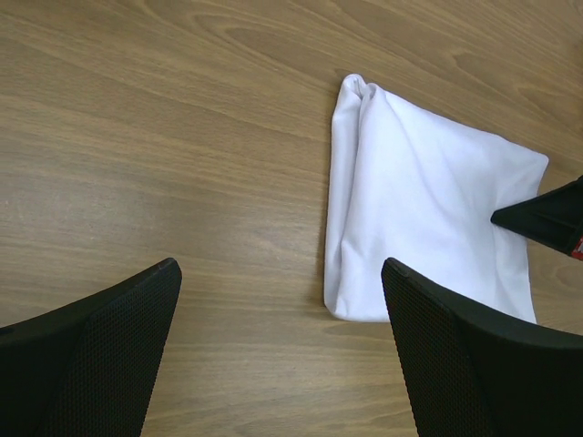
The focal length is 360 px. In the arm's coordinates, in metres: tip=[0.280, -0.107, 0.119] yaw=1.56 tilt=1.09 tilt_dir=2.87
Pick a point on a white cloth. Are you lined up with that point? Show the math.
White cloth: pixel (420, 179)
Going straight down, the gripper lands at: (216, 271)
Gap right in the image ≈ 0.161 m
Gap up in the image ≈ 0.076 m
Image right, in the arm's axes = (cos(yaw), sin(yaw)) = (cos(1.56), sin(1.56)) = (0.011, 1.000)
Image up, in the arm's axes = (-sin(yaw), cos(yaw)) = (-1.000, 0.011)
Move = gap right × image right + gap up × image up = 0.161 × (0.011, 1.000) + 0.076 × (-1.000, 0.011) = (-0.074, 0.162) m
New position = tip + move = (0.280, -0.107) + (-0.074, 0.162) = (0.206, 0.055) m
Length of the move = √((-0.074)² + 0.162²) = 0.178 m
Lined up (within 0.02 m)? 0.178 ≥ 0.02, so no
